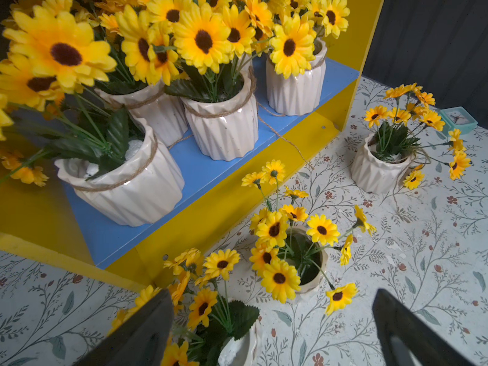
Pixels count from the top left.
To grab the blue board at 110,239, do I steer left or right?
Confirmed: left.

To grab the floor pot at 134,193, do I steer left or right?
Confirmed: left.

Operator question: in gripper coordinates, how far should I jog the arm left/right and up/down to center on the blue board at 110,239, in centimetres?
It's 17.7 cm left and 6.6 cm down.

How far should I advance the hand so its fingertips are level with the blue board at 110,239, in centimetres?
Still 11.2 cm.

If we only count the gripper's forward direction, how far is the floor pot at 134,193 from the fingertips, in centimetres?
Still 10.5 cm.

